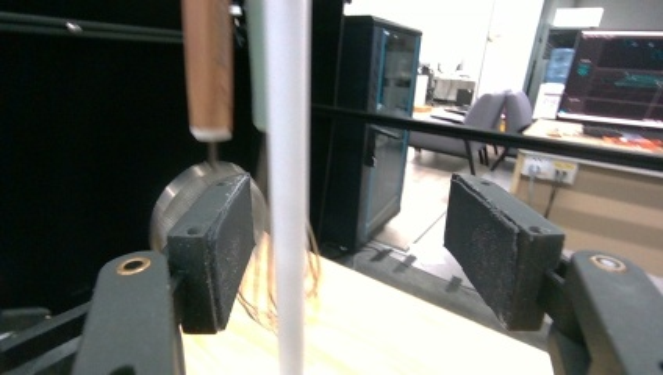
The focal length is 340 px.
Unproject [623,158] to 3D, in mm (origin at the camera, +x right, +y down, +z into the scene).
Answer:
(742, -72, 854)

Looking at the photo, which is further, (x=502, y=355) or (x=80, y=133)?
(x=80, y=133)

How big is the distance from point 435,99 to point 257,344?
482.4 centimetres

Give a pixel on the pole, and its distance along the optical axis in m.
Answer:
[286,188], 0.175 m

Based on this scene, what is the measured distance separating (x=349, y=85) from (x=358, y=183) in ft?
1.471

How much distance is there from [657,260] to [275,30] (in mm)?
1600

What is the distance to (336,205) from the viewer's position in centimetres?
166.5

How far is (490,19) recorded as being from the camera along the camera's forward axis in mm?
4069

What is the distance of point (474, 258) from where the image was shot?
0.090 m

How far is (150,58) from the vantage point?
1074 millimetres

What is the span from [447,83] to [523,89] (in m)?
0.925

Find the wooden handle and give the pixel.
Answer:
(207, 66)

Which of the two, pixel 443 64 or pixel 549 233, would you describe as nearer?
pixel 549 233

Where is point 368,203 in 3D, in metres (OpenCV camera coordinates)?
(0.200, 0.089, 1.798)

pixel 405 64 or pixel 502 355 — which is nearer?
pixel 502 355

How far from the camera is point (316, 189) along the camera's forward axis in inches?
60.69

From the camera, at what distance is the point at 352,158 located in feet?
5.111

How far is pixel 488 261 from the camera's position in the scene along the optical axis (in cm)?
8.4

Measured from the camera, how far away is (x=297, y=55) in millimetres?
158
